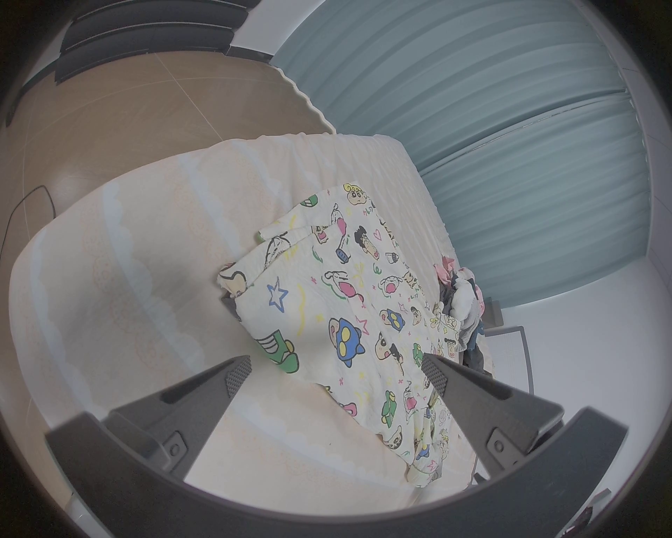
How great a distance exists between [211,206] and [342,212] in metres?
0.182

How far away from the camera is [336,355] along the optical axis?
15.7cm

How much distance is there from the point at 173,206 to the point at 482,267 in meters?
2.021

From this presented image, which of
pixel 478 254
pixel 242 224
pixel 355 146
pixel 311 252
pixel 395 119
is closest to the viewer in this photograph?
pixel 242 224

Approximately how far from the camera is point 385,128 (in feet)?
3.718

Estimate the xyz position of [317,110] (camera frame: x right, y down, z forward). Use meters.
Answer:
(-0.154, -1.352, 1.240)

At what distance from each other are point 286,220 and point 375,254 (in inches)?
6.69

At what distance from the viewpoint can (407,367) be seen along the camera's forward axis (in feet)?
0.913

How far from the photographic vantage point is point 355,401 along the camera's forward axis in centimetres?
16.1

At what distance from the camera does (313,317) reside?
5.79 inches

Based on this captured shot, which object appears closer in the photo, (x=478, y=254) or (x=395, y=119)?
(x=395, y=119)

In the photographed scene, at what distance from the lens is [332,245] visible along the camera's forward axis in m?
0.207

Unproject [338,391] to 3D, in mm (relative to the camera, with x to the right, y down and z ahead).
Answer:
(3, 112, 147)

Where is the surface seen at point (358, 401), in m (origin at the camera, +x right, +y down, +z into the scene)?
(0.025, 0.140, 0.165)

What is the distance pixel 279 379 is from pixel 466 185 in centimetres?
159.0

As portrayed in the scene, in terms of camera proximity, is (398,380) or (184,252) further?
(398,380)

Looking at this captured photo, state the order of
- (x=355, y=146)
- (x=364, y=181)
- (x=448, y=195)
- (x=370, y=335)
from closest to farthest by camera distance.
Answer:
(x=370, y=335)
(x=364, y=181)
(x=355, y=146)
(x=448, y=195)

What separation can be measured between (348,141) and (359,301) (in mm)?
407

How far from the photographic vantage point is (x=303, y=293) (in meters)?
0.150

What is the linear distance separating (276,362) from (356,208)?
0.260m

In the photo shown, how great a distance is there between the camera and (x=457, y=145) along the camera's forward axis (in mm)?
975

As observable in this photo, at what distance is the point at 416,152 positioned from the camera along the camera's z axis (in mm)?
1147

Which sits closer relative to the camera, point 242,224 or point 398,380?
point 242,224
